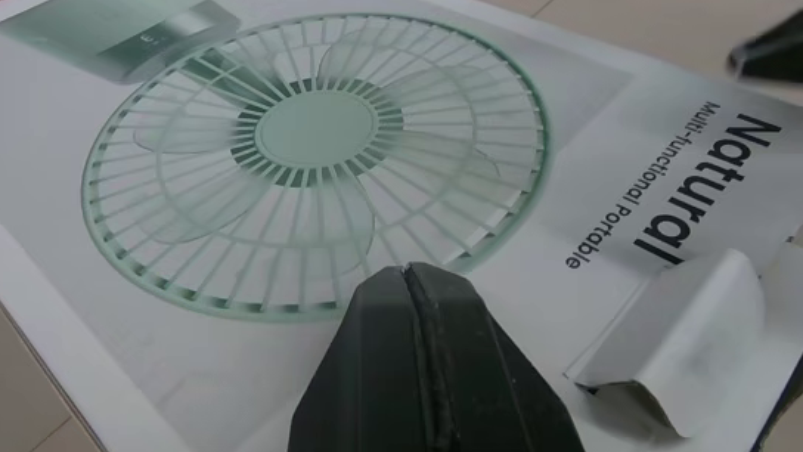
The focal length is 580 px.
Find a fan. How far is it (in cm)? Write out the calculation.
Location: (310, 152)
Edges: (92, 235), (535, 92)
Apparent size = sqrt((535 - 92)^2 + (235 - 92)^2) = 466 px
True size ≈ 10.6 cm
Distance from the camera = focal length * true size / apparent size = 580 * 10.6 / 466 = 13.2 cm
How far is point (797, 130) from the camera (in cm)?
12.5
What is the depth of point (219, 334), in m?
0.103
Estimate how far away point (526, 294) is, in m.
0.106
